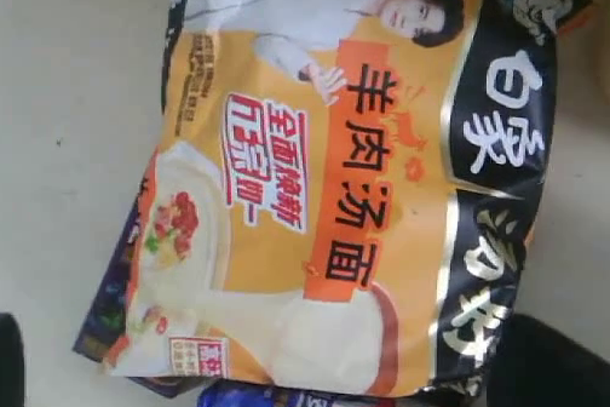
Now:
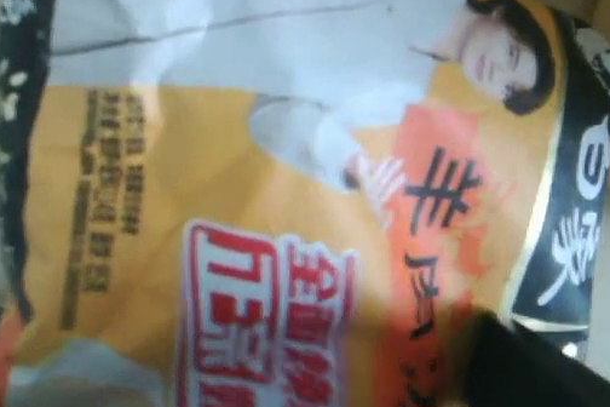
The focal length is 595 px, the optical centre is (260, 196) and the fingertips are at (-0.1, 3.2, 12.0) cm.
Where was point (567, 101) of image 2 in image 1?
[474, 40]
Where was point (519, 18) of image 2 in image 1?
out of view
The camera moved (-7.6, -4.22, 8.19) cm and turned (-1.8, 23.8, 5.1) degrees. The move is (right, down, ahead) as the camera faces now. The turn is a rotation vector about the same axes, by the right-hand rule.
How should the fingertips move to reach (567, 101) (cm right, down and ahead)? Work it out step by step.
Same point in image 1: (474, 40)
Lens distortion: small
Corrected for the turn = (474, 40) rotated by (1.8, -23.8, -5.1) degrees = (205, 22)
Disparity in x = 205 - 567 = -362 px
Pixels from centre = 205 - 260 = -55 px
Depth = (focal length × move right - pixels from centre × move ahead) / disparity = (595 × (-7.6) - (-55) × 8.19) / (-362) = (-4522 - (-450.45)) / (-362) = -4071.55 / (-362) = 11.2 cm
Right of the camera = (x - centre x) × depth / focal length = (567 - 260) × 11.2 / 595 = 5.8 cm
Down from the camera = (y - centre y) × depth / focal length = (101 - 196) × 11.2 / 595 = -1.8 cm
From the fingertips = (right, down, depth) - fingertips = (5.8, -1.8, 11.2) - (-0.1, 3.2, 12.0) = (5.9, -5.0, -0.8) cm
Would the fingertips close on that exact spot? no
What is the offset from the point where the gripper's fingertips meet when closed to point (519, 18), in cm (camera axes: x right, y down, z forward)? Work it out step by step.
Same point in image 1: out of view, so can't triangulate
Depth by eye ≈ 10.6 cm
Right of the camera = (x - centre x) × depth / focal length = (519 - 260) × 10.6 / 595 = 4.6 cm
Down from the camera = (y - centre y) × depth / focal length = (18 - 196) × 10.6 / 595 = -3.2 cm
From the fingertips = (right, down, depth) - fingertips = (4.6, -3.2, 10.6) - (-0.1, 3.2, 12.0) = (4.7, -6.4, -1.4) cm
Would the fingertips close on that exact spot? no
